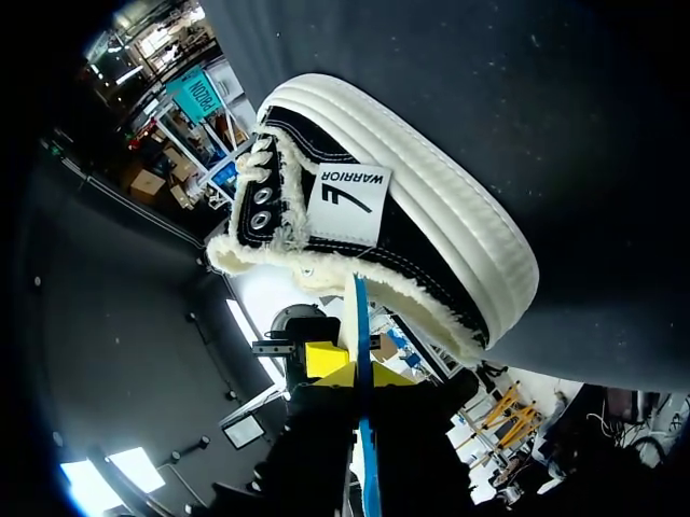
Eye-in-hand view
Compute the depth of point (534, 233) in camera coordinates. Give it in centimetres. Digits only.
7.1
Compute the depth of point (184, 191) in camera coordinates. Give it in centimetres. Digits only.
172.9
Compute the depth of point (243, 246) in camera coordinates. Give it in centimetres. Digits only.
9.6
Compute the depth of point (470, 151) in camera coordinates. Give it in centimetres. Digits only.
7.4
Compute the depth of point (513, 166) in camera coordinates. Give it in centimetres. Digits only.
6.1
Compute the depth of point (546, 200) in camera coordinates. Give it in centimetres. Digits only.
5.6
